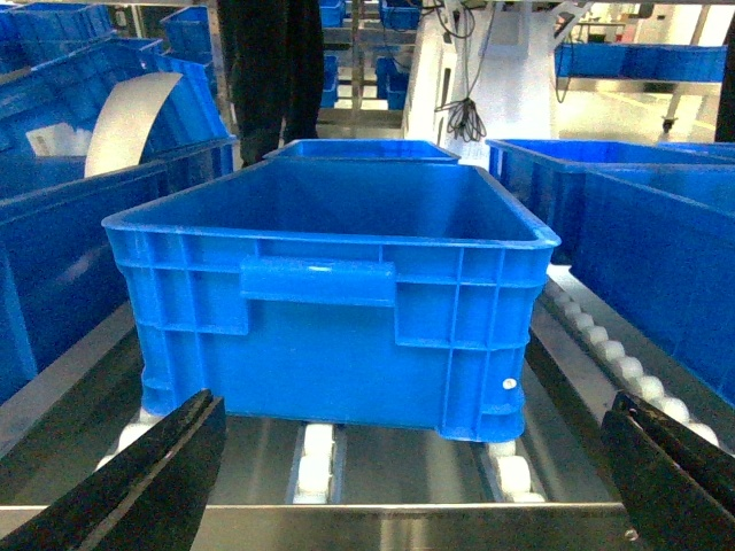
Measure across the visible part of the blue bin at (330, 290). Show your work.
Physical size ≈ 28.8 cm
Edge pixels: (123, 273), (530, 308)
Apparent size = √((530 − 123)² + (308 − 273)²) = 409 px
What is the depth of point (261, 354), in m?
0.343
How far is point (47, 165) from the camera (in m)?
0.663
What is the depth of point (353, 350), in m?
0.335
